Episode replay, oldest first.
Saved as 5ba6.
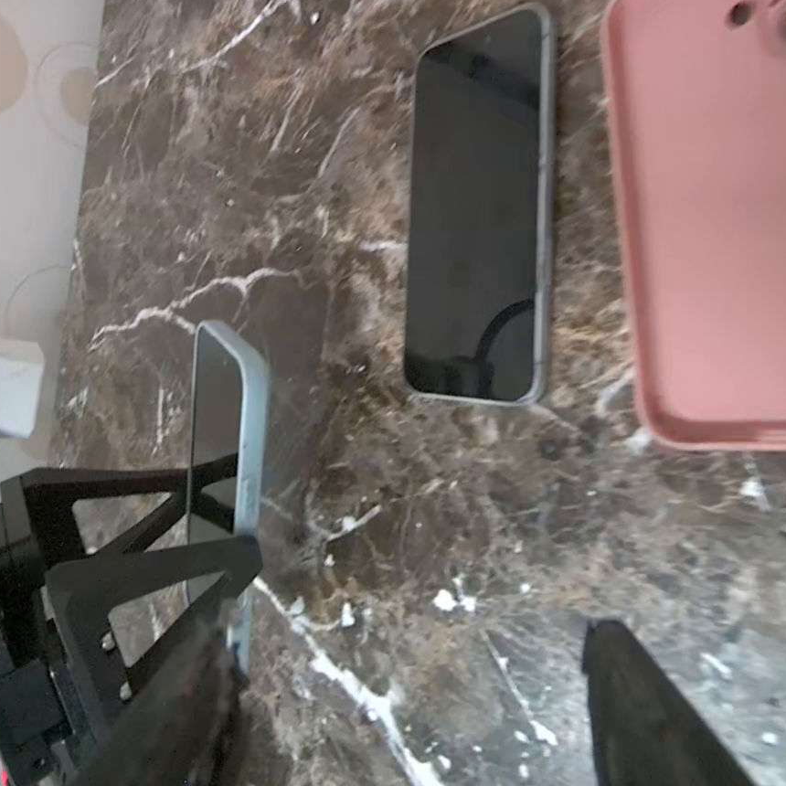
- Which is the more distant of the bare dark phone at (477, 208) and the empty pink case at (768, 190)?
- The bare dark phone
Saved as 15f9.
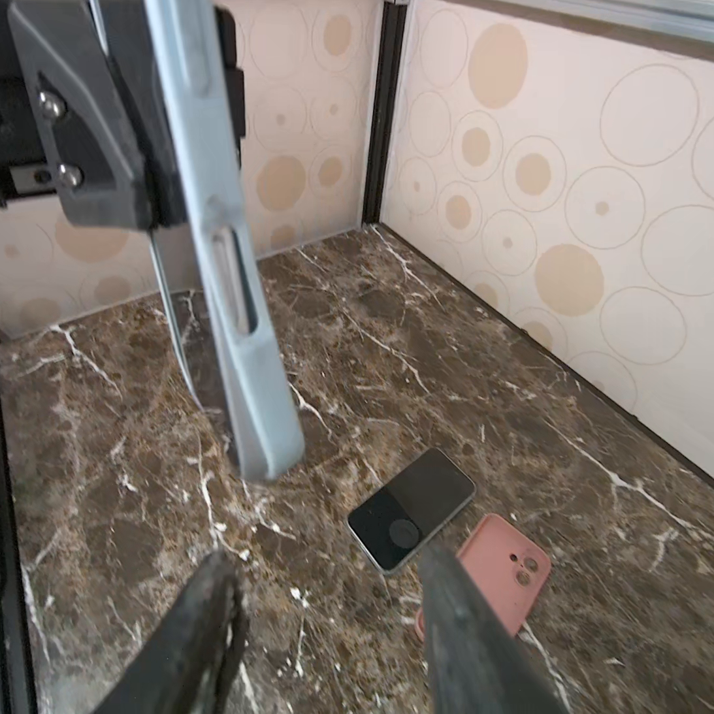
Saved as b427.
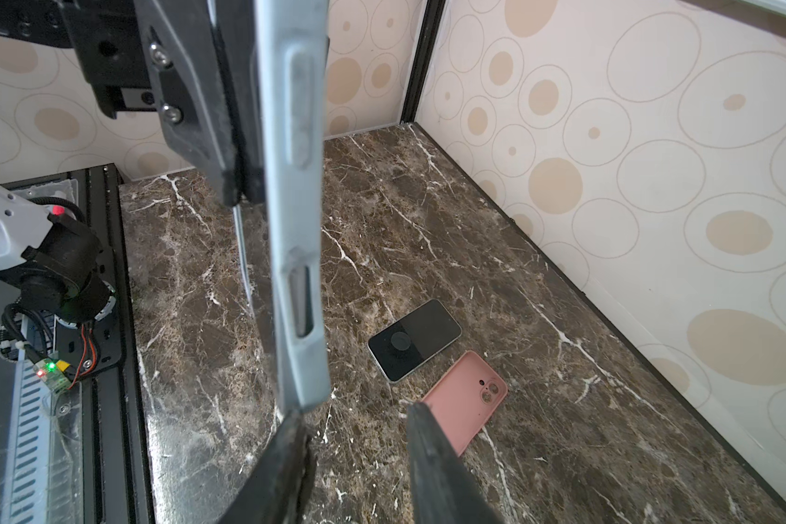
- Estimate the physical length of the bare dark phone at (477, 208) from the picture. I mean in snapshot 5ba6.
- 14.7cm
